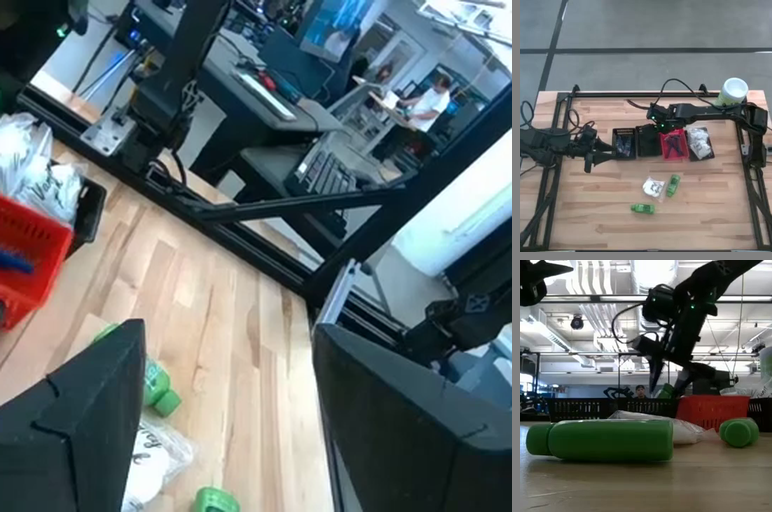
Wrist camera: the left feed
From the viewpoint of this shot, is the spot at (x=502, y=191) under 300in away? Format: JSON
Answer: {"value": true}
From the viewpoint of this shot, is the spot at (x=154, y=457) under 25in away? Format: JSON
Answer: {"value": true}
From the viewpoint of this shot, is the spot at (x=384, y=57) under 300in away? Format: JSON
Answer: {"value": true}
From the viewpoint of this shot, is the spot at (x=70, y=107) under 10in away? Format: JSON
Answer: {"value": false}
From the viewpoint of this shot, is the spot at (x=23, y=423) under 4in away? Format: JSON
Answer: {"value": true}
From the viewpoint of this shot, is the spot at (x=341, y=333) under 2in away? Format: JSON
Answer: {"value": false}
